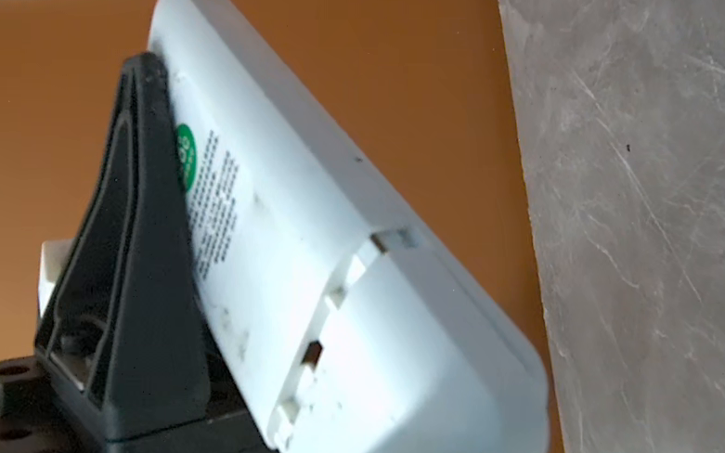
Prompt: From the point at column 318, row 385, how far is the point at column 680, row 147, in inches? Roughly is fine. Leave out the unit.
Response: 10

Prompt: please estimate depth for the point at column 318, row 385
[inches] Roughly is fine. Leave out the unit.
Response: 4

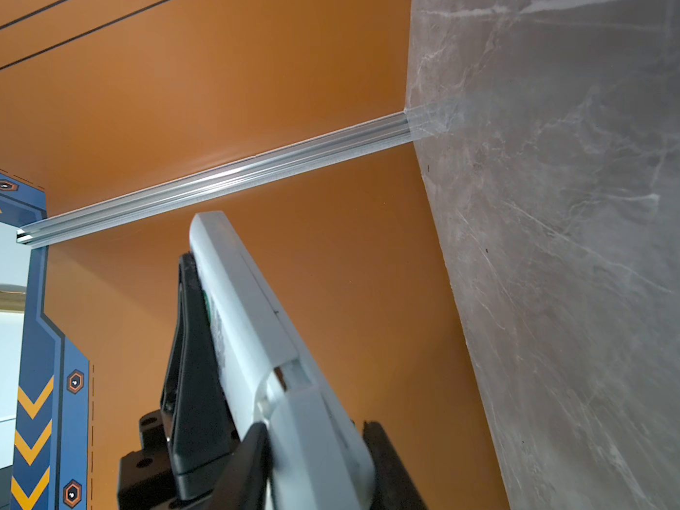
Prompt: From the point at column 409, row 485, how far is the point at column 551, row 432, in inches? Roughly is fine. Leave out the unit.
Response: 11

Prompt: please estimate depth for the point at column 290, row 193
[inches] Roughly is fine. Leave out the unit.
Response: 27

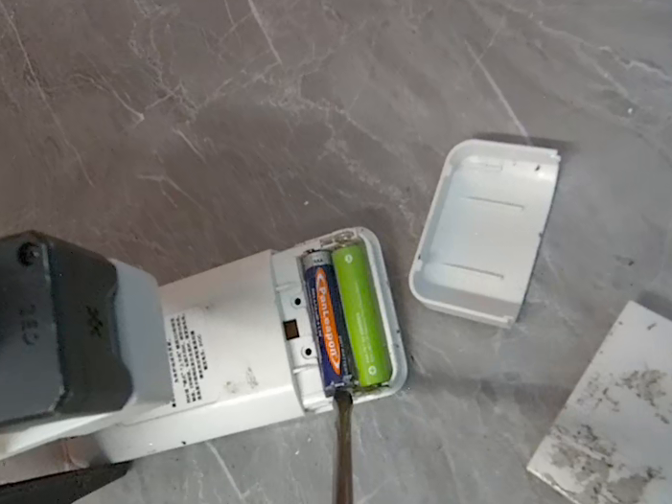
Prompt: From the point at column 50, row 437, how far is the point at column 440, row 83, in inches? Roughly is fine. Leave out the unit.
Response: 7

Prompt: please estimate depth for the point at column 269, row 361
[inches] Roughly is fine. Leave out the unit.
Response: 8

